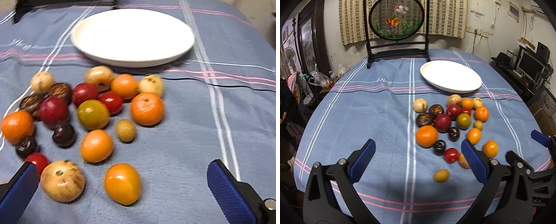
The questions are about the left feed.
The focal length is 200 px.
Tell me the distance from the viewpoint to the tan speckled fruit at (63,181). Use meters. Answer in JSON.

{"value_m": 0.177}

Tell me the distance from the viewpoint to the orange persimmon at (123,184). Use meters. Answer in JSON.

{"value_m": 0.180}

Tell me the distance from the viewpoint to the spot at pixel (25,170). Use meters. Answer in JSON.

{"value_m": 0.090}

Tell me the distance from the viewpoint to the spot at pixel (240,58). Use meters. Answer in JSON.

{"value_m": 0.386}

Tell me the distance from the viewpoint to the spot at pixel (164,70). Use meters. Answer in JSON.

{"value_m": 0.350}

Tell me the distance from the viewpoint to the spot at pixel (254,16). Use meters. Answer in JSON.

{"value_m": 1.099}

